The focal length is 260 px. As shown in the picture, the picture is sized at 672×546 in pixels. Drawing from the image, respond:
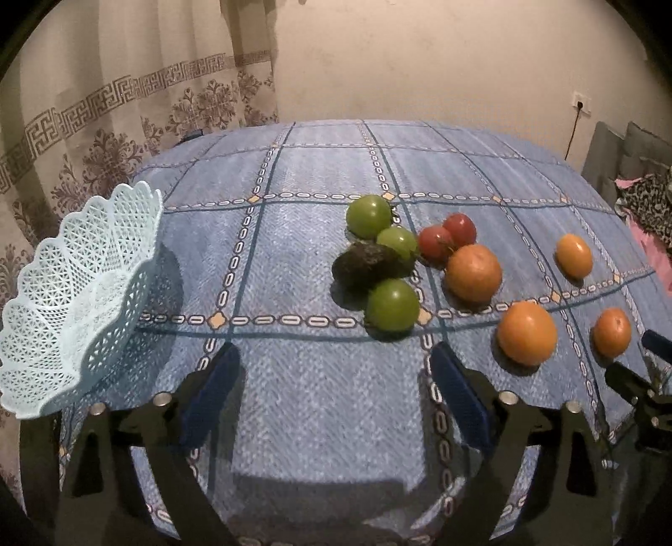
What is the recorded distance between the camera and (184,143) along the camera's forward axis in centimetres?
38.4

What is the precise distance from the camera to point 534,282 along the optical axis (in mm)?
164

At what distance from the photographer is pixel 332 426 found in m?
0.112

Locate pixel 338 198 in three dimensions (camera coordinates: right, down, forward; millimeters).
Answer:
(5, -73, 233)

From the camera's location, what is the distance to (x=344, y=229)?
20.5 centimetres

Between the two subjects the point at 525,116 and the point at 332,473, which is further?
the point at 525,116

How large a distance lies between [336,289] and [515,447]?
0.444ft

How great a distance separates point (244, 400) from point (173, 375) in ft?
0.157

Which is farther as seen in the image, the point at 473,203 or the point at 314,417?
the point at 473,203

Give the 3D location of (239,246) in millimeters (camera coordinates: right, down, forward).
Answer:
(-74, -24, 193)

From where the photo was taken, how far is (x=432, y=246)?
0.171 m

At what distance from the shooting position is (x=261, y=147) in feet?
1.028

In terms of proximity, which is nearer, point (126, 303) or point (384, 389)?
point (126, 303)

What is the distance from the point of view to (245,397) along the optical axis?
11.8 cm

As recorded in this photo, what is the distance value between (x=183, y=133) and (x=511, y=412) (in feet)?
2.195

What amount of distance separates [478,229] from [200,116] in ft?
2.062

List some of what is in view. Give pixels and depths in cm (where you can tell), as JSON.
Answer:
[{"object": "basket", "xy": [80, 302]}, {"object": "avocado", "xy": [369, 264], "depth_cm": 13.9}, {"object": "green tomatoes", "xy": [392, 311], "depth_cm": 13.3}]

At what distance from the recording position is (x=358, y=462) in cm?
10.0
